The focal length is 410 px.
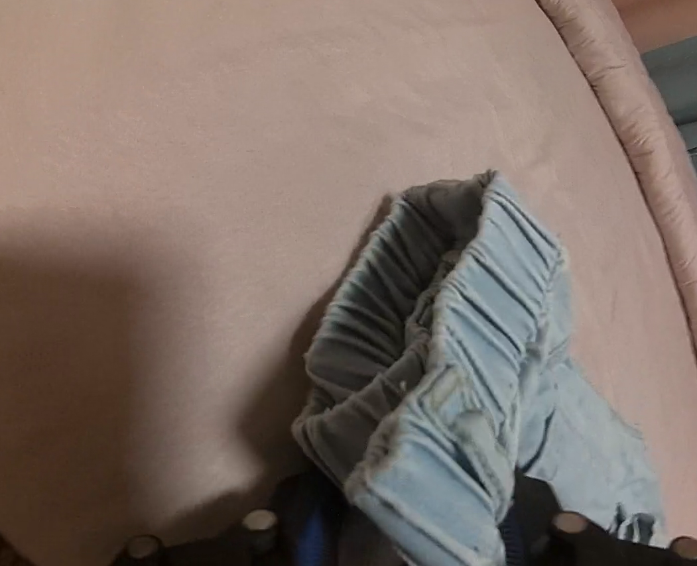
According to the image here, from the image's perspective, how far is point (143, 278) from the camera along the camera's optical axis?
9.4cm

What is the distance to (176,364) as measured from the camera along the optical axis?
0.093 meters

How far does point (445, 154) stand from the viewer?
0.617ft

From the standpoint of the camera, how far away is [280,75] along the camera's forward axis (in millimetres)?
139

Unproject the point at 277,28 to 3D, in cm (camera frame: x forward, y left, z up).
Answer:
(14.4, 3.4, 10.7)

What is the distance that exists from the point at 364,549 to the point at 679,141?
1.318 m

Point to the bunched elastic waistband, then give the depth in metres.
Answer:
(453, 334), 0.086 metres

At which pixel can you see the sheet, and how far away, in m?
(156, 140), 0.105 m

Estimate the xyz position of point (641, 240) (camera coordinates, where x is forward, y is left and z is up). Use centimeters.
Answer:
(43.8, -38.3, 7.1)

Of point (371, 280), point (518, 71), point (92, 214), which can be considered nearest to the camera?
point (92, 214)

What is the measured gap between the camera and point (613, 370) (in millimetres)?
256

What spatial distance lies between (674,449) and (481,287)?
50.2cm

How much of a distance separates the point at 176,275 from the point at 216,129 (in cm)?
4.9

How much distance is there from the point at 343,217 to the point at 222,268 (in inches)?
1.88

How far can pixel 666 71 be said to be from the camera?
86.3 centimetres

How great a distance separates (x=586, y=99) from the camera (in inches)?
18.20

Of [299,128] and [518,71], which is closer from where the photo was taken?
[299,128]

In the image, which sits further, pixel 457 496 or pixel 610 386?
pixel 610 386

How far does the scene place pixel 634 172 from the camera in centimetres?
53.6
